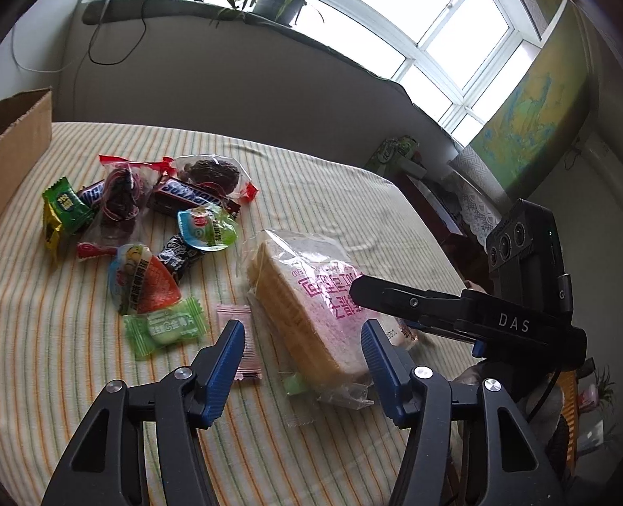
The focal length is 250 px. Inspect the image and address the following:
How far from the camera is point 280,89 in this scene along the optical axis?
58.5cm

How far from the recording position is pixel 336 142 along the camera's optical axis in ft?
2.64

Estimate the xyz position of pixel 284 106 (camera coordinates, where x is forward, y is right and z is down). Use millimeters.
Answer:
(632, -75, -427)

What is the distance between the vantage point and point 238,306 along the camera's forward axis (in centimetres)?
15.6

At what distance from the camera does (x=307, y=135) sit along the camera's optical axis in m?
0.74

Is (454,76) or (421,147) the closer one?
(421,147)

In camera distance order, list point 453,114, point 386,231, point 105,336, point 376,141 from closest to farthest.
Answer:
1. point 105,336
2. point 386,231
3. point 376,141
4. point 453,114

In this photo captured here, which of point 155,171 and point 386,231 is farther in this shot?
point 386,231

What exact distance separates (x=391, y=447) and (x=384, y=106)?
89.6cm

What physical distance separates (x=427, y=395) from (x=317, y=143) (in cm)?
83.0

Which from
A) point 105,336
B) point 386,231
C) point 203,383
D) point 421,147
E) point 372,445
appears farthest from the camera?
point 421,147

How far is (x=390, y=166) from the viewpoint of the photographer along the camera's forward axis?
84.9 cm

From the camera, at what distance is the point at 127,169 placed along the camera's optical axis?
0.402 feet

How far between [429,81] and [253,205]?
1.96m

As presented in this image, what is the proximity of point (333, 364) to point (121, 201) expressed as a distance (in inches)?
6.09

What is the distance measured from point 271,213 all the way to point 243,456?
203mm

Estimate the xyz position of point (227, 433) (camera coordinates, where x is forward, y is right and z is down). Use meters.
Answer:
(0.101, -0.044, 0.095)

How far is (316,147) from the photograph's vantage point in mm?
795

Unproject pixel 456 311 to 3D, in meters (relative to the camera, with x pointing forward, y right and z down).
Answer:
(0.104, 0.071, 0.028)

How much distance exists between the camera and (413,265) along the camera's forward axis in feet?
1.01

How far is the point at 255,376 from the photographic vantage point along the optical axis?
0.13 meters

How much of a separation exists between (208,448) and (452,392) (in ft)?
0.38
